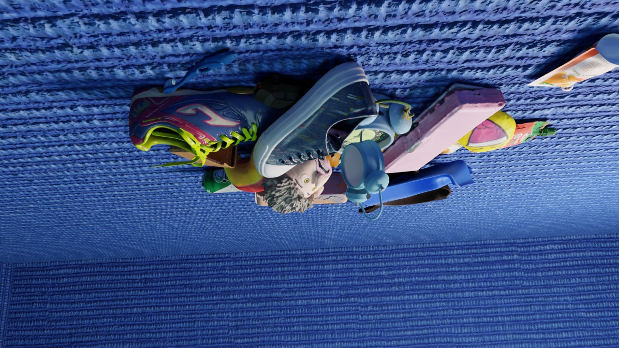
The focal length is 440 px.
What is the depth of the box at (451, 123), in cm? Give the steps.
Edges: (386, 172), (498, 89)
True span across the view ≈ 22.8 cm
Span in pixels = √((498 − 386)² + (172 − 89)²) = 139 px
Depth = focal length × true span / span in pixels = 440 × 22.8 / 139 = 72.2 cm
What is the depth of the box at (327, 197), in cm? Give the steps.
Edges: (255, 194), (345, 190)
True span across the view ≈ 21.4 cm
Span in pixels = √((345 − 255)² + (194 − 190)²) = 90 px
Depth = focal length × true span / span in pixels = 440 × 21.4 / 90 = 104.6 cm
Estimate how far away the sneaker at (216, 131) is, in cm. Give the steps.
Edges: (129, 109), (284, 111)
True span across the view ≈ 22.2 cm
Span in pixels = √((284 − 129)² + (111 − 109)²) = 155 px
Depth = focal length × true span / span in pixels = 440 × 22.2 / 155 = 63.0 cm
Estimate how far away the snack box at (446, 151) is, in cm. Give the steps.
Edges: (397, 138), (462, 143)
True span across the view ≈ 12.0 cm
Span in pixels = √((462 − 397)² + (143 − 138)²) = 65 px
Depth = focal length × true span / span in pixels = 440 × 12.0 / 65 = 81.2 cm
